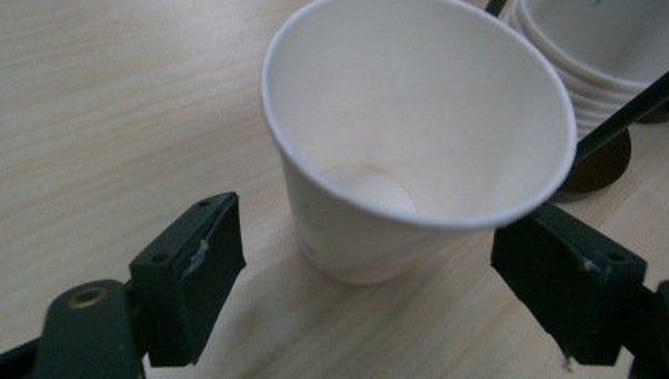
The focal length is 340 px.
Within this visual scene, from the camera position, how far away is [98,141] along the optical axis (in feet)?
0.48

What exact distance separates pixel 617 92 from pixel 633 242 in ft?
0.26

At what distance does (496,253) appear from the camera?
0.300ft

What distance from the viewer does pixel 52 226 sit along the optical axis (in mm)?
127

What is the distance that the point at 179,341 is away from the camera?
66 millimetres

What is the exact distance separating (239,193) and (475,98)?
0.10m

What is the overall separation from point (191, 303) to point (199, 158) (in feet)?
0.32

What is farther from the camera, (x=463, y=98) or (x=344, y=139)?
(x=344, y=139)

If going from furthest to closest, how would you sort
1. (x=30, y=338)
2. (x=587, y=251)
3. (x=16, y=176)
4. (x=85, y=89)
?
(x=85, y=89)
(x=16, y=176)
(x=30, y=338)
(x=587, y=251)

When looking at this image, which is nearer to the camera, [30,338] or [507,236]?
[507,236]

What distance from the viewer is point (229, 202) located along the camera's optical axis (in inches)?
3.53

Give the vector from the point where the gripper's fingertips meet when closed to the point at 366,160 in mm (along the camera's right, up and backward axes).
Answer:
(4, 20, -35)

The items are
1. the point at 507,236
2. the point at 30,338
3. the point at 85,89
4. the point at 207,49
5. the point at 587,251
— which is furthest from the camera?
the point at 207,49

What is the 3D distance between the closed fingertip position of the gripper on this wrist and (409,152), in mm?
34

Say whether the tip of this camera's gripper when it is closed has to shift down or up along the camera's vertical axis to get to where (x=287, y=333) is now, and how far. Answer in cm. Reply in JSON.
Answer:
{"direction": "down", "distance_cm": 4.4}

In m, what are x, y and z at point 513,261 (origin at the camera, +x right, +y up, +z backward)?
(0.044, -0.018, -0.085)

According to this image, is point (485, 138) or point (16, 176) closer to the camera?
point (485, 138)

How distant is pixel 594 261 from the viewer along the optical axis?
0.06m

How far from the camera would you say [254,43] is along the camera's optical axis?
192 millimetres

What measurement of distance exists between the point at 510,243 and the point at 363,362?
68 millimetres

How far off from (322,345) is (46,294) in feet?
0.32

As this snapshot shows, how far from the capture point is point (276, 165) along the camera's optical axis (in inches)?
6.11

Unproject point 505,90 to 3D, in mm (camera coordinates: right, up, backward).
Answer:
(50, 29, -100)

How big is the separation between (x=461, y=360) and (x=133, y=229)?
0.13m

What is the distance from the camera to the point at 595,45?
12.2 cm

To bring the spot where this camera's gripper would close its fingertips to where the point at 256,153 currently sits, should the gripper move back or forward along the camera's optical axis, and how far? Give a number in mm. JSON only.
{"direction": "forward", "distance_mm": 43}

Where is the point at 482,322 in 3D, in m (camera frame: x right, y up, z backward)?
(0.058, -0.052, -0.134)
